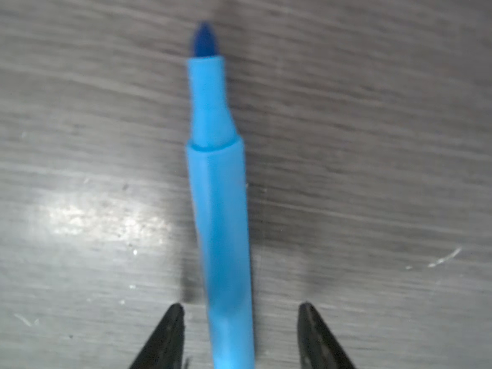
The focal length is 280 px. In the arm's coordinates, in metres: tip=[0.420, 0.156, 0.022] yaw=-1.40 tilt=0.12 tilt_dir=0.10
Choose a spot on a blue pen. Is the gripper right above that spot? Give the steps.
Blue pen: at (214, 149)
Spot straight below the gripper: (250, 316)
Error right in the picture ≈ -0.009 m
Error up in the picture ≈ 0.057 m
Picture right, in the arm's axes = (cos(yaw), sin(yaw)) = (cos(-1.40), sin(-1.40)) = (0.170, -0.985)
Picture up, in the arm's axes = (-sin(yaw), cos(yaw)) = (0.985, 0.170)
Move = error right · picture right + error up · picture up = -0.009 · (0.170, -0.985) + 0.057 · (0.985, 0.170) = (0.055, 0.019) m
Goal = tip + move = (0.420, 0.156) + (0.055, 0.019) = (0.475, 0.175) m
Distance to move = √(0.055² + 0.019²) = 0.058 m
Lined up (within 0.02 m)? 0.058 ≥ 0.02, so no
